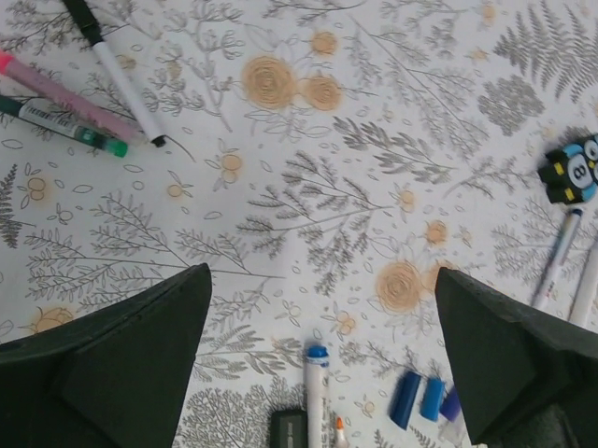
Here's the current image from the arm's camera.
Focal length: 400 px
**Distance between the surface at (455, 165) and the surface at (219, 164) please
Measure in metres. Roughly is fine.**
Approximately 0.19 metres.

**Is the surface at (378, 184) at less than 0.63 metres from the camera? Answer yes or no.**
Yes

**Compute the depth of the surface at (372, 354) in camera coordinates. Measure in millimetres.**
About 300 millimetres from the camera.

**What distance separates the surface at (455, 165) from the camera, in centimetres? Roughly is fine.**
It's roughly 33 centimetres from the lens.

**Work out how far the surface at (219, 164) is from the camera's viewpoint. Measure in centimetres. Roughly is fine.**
I'd say 28 centimetres.

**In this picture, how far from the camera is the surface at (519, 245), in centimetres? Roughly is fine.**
Roughly 34 centimetres from the viewpoint.

